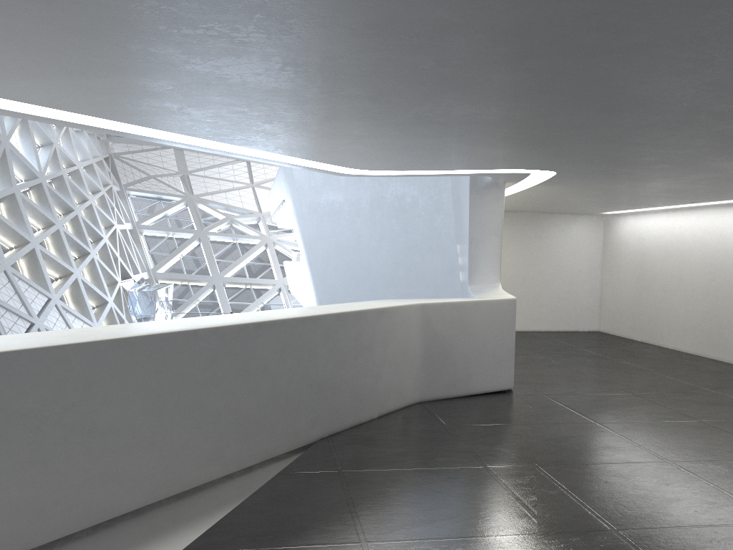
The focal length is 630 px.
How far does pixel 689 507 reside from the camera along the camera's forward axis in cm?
645

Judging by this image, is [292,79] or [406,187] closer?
[292,79]

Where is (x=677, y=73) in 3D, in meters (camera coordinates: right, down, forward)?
(2.36, -1.53, 4.81)

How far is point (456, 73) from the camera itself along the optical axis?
480 cm

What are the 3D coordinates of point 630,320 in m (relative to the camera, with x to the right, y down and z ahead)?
(8.08, 1.39, 19.40)

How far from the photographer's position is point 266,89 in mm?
5184

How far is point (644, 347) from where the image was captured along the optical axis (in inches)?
694

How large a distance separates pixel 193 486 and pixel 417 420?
3813 mm

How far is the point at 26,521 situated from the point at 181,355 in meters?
1.96

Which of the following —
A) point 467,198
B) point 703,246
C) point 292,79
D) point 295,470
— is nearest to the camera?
point 292,79

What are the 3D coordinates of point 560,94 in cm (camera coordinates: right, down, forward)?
(166, -155, 546)

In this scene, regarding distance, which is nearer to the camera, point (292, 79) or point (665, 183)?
point (292, 79)

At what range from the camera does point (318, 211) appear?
71.1 feet

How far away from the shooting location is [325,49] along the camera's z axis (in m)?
4.23

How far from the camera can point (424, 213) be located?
1713 cm

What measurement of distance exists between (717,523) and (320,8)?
5.87 m

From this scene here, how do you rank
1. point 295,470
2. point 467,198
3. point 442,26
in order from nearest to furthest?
point 442,26, point 295,470, point 467,198

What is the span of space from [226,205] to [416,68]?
48169 mm

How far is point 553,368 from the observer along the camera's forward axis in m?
14.1

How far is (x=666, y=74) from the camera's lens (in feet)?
15.9

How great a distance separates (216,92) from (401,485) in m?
4.42

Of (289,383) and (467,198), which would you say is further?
(467,198)

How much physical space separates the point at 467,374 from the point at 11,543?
7.59 m
